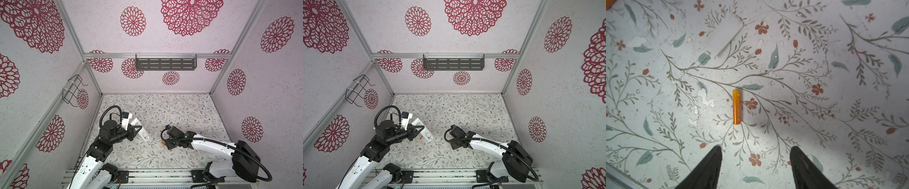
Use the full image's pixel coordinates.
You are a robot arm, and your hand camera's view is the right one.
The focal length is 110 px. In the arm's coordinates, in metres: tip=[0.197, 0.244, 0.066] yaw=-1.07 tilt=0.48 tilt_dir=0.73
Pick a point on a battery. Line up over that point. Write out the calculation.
Battery: pixel (736, 107)
Where the gripper would land: (759, 130)
Error right in the image ~ -0.030 m
Error up in the image ~ 0.031 m
Image right, in the arm's axes = (cos(yaw), sin(yaw)) = (cos(-1.07), sin(-1.07)) = (0.480, -0.877)
Image up, in the arm's axes = (-sin(yaw), cos(yaw)) = (0.877, 0.480)
Move = error right * image right + error up * image up = -0.030 * (0.480, -0.877) + 0.031 * (0.877, 0.480) = (0.013, 0.041) m
Goal = tip + move = (0.197, 0.244) + (0.013, 0.041) = (0.210, 0.285) m
Distance to move = sqrt(0.013**2 + 0.041**2) = 0.043 m
Lined up to begin with (within 0.02 m)? 0.043 >= 0.02, so no
